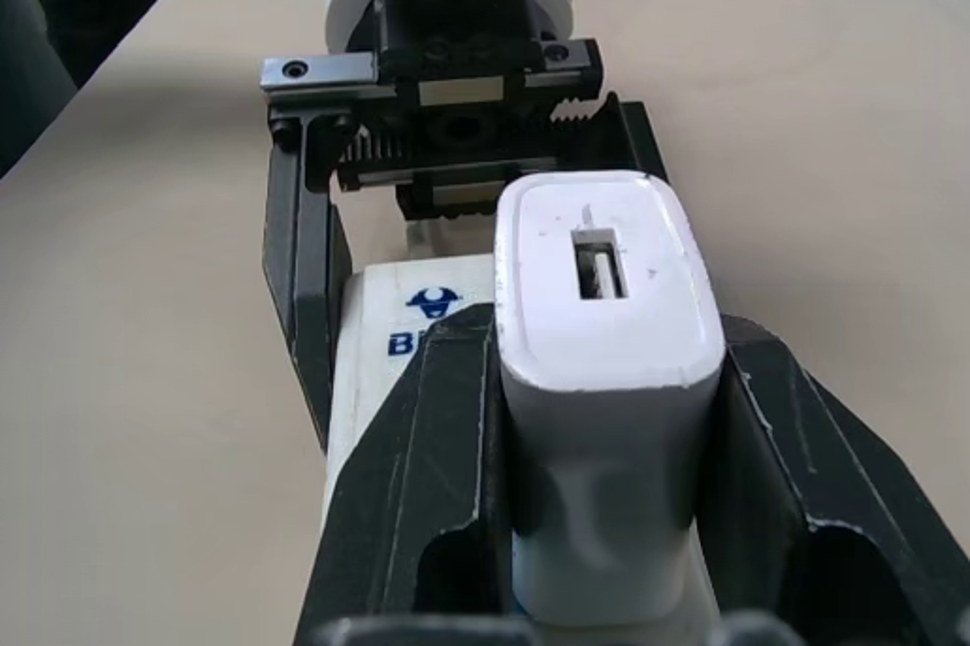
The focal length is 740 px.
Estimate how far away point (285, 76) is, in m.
0.16
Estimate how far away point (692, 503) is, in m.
0.08
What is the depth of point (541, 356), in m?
0.07
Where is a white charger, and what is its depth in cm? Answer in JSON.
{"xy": [607, 313], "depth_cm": 7.8}
